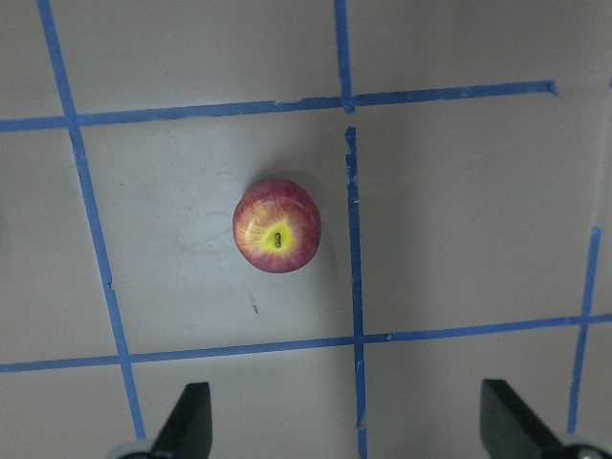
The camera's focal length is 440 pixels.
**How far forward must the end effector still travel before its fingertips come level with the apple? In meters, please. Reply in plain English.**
Moving straight along its axis, the tool tip reaches the level of the apple after 0.196 m.

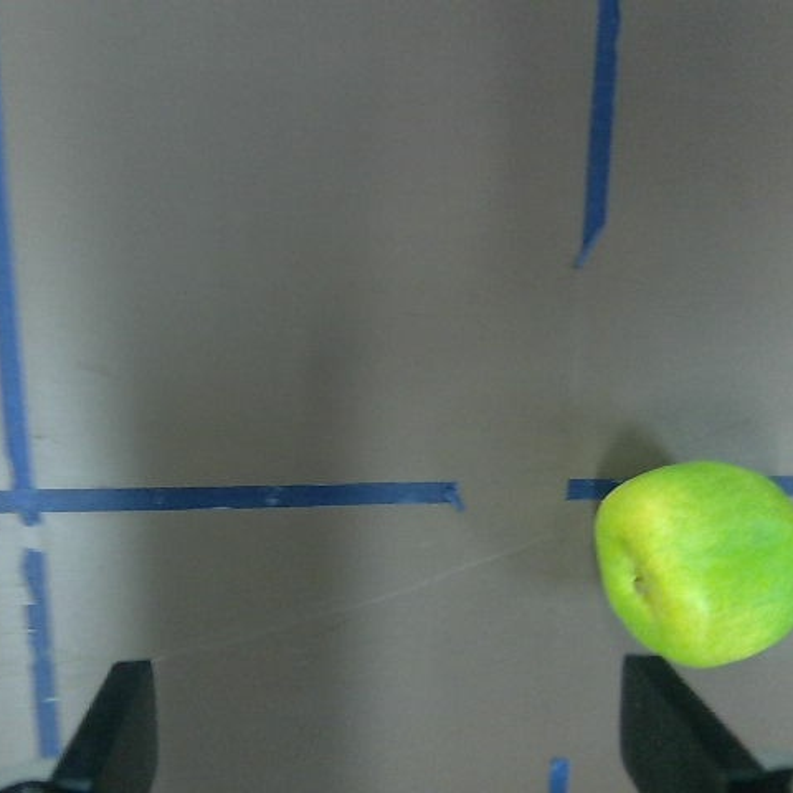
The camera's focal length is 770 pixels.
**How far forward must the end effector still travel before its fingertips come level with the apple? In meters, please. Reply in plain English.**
Moving straight along its axis, the tool tip reaches the level of the apple after 0.138 m.

